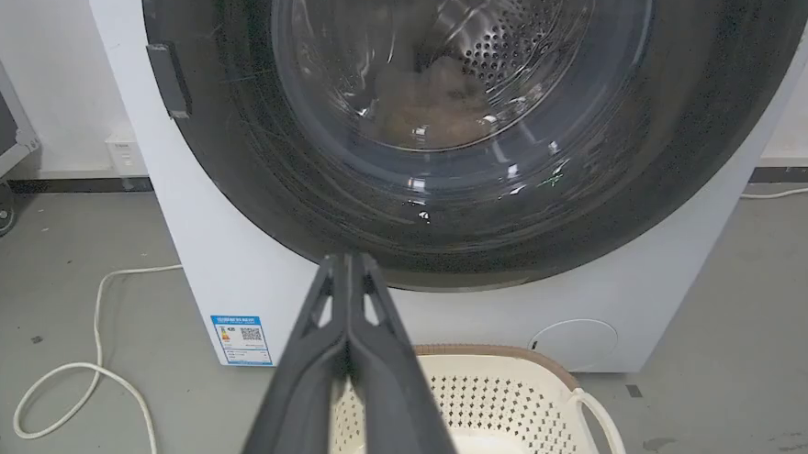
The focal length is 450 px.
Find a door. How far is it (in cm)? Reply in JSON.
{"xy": [248, 149], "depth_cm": 41.4}
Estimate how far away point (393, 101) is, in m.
0.443
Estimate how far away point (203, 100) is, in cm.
38.6
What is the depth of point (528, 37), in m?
0.391
